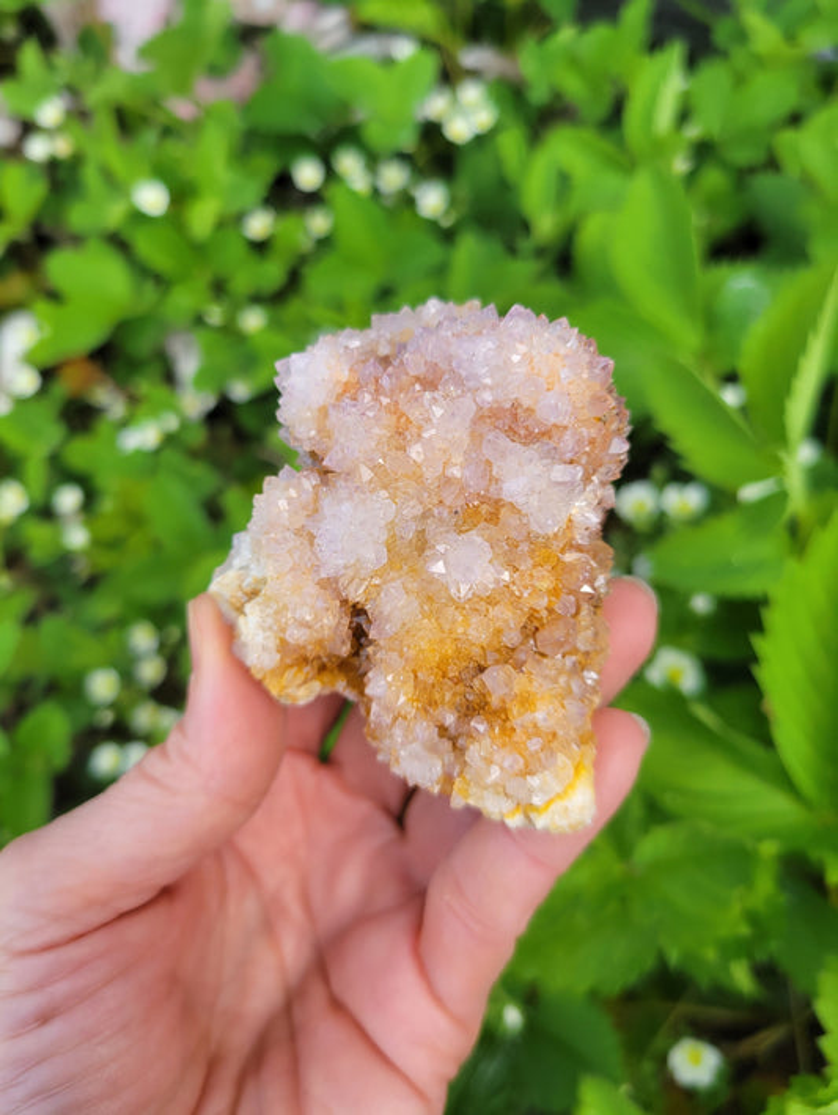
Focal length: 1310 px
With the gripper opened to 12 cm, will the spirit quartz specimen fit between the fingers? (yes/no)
Yes.
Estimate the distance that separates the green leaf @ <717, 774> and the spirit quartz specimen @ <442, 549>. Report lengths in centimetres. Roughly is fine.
9 cm.
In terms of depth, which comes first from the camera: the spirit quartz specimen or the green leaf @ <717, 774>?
The spirit quartz specimen.
